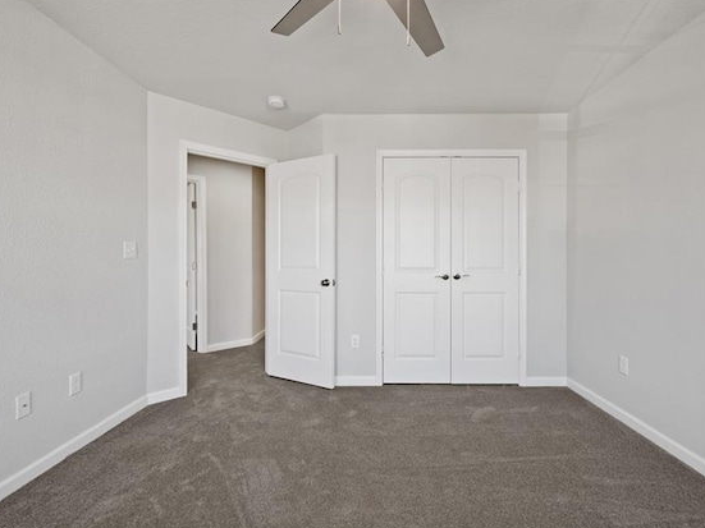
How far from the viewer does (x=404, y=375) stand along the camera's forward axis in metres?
2.90

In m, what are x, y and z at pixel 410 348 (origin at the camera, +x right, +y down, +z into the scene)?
(0.52, 0.75, 2.91)

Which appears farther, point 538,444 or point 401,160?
point 401,160

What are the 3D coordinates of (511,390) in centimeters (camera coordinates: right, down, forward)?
(134, 106, 269)

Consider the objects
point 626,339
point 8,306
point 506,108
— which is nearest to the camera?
point 8,306

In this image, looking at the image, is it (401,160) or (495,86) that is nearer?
(495,86)

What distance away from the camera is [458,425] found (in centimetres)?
215

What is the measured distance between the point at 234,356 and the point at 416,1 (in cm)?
356

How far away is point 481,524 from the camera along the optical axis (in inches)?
52.6

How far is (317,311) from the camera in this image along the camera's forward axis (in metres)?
2.90

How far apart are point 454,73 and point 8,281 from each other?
2774 millimetres

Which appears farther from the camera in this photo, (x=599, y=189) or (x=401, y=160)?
(x=401, y=160)

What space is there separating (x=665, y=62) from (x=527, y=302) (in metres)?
1.83

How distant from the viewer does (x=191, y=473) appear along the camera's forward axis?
1748 mm

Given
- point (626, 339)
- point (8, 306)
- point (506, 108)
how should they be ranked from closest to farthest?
point (8, 306), point (626, 339), point (506, 108)

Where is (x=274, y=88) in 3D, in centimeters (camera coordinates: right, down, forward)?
(-57, -130, 250)

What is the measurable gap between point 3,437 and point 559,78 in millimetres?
3793

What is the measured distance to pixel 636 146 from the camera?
2.04 m

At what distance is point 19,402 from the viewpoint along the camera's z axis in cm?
173

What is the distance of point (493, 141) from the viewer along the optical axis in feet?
9.29

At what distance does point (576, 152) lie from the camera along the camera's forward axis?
2.62 meters

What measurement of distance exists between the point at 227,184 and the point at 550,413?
397 centimetres

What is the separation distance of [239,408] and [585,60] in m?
3.34
